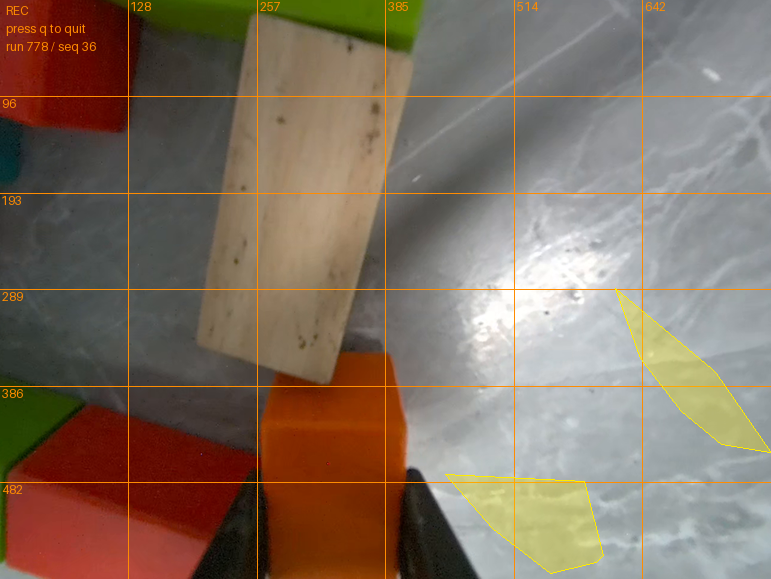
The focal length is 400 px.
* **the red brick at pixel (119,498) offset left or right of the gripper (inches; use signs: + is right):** -2.2
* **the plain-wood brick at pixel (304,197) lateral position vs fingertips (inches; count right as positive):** -0.3
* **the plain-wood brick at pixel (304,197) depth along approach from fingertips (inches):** 0.4
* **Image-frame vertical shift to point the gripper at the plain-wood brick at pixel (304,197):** up
